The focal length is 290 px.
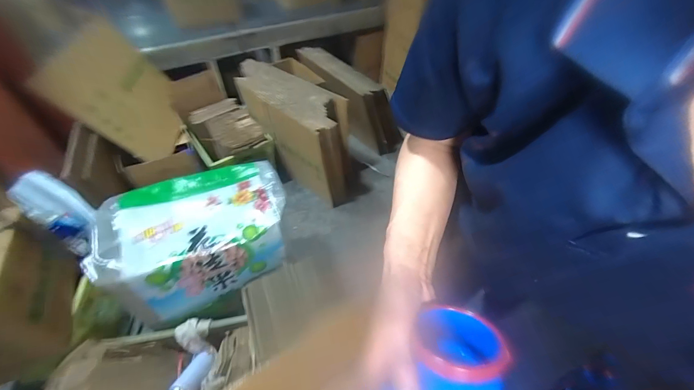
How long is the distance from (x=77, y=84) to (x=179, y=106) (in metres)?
0.401

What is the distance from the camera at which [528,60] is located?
7.26 inches

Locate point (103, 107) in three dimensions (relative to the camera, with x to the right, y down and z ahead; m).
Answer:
(-1.029, -0.369, 1.230)

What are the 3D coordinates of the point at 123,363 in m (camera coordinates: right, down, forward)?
(-0.575, 0.433, 0.748)

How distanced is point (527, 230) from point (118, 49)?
1767 millimetres

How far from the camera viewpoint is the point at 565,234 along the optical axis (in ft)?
0.700

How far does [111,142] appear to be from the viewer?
3.888 ft

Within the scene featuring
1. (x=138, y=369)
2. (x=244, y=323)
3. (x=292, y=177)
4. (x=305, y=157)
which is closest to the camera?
(x=138, y=369)

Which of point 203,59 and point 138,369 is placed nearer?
point 138,369

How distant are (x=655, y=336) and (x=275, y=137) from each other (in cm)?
147.8

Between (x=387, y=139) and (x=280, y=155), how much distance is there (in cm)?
64.3

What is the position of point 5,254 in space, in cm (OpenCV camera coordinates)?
(-90.9, 15.9, 77.6)

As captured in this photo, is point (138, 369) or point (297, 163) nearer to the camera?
point (138, 369)

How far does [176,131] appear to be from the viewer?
1.444 meters

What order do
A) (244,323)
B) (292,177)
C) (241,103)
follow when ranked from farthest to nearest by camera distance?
(241,103)
(292,177)
(244,323)

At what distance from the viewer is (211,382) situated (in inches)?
33.06

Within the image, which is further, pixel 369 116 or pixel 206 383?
pixel 369 116

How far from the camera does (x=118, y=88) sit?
1.288 m

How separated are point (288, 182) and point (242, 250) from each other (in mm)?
826

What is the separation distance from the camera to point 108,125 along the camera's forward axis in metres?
1.215

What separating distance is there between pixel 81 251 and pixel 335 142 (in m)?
1.072

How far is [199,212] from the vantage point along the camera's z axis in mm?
890

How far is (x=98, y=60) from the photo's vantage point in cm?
124.5
